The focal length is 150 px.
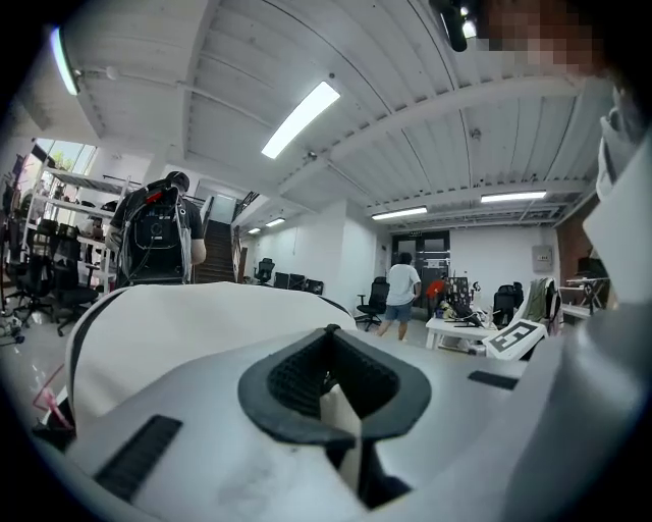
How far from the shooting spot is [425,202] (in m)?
2.795

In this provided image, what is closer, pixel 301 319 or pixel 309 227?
pixel 301 319

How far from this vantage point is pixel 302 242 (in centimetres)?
422.8

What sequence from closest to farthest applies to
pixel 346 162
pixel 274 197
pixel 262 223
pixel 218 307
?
pixel 218 307, pixel 346 162, pixel 274 197, pixel 262 223

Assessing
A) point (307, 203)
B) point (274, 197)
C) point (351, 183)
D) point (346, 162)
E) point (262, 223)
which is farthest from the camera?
point (262, 223)

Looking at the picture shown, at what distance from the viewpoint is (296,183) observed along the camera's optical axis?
266.6 cm

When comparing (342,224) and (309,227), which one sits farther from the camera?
(309,227)

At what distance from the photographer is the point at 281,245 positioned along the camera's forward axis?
490.2cm

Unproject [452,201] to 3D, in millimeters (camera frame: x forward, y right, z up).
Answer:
(2405, 2428, 1077)

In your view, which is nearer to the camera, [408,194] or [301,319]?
[301,319]

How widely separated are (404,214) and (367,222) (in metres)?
1.191

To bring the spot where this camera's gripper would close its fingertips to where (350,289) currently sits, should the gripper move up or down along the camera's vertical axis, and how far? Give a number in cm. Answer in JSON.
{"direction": "down", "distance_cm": 68.1}

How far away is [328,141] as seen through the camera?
1.843 metres

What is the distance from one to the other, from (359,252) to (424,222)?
2358mm

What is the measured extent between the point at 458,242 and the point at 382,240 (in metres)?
2.266

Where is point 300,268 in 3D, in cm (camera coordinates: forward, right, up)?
(410.3, -74.4, -32.0)

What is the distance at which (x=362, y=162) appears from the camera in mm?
2233

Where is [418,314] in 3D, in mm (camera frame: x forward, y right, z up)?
(4093, 2732, -1744)

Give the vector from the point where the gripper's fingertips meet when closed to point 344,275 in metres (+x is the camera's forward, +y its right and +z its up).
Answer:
(3.183, 0.366, -0.357)

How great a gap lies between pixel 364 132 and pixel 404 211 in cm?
178.3

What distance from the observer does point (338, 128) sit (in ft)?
5.276

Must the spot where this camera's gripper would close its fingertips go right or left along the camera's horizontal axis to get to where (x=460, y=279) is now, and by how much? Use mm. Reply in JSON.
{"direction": "right", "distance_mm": 1052}

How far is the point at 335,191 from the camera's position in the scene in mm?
3177

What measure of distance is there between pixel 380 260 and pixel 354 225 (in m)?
1.581

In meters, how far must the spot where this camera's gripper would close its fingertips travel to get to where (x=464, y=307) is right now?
1.416

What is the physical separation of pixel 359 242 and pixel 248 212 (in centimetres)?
351.8

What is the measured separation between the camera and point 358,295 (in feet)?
11.408
